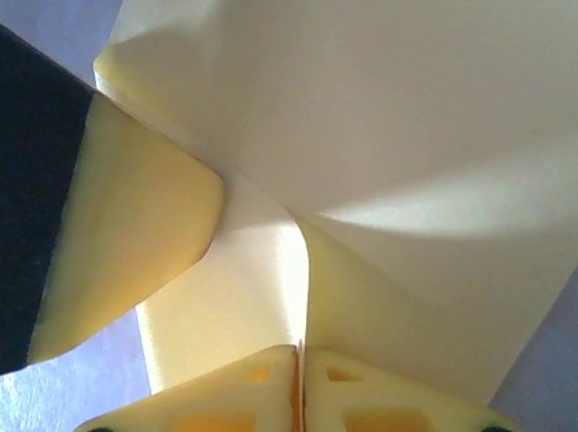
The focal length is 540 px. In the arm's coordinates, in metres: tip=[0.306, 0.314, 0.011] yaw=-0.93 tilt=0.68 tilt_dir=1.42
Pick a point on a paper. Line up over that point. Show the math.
Paper: at (440, 39)
Where the gripper would land: (308, 370)
Offset right in the image: about 0.023 m
Offset up in the image: about 0.055 m
Image right, in the arm's axes = (cos(yaw), sin(yaw)) = (cos(-0.93), sin(-0.93)) = (0.598, -0.802)
Image up, in the arm's axes = (-sin(yaw), cos(yaw)) = (0.802, 0.598)
Move = offset right * image right + offset up * image up = 0.023 * (0.598, -0.802) + 0.055 * (0.802, 0.598) = (0.058, 0.014) m
Target = tip + move = (0.306, 0.314) + (0.058, 0.014) = (0.364, 0.328) m
Length of the move = sqrt(0.058^2 + 0.014^2) = 0.060 m
Lined up before moving (within 0.02 m)? 0.060 >= 0.02, so no
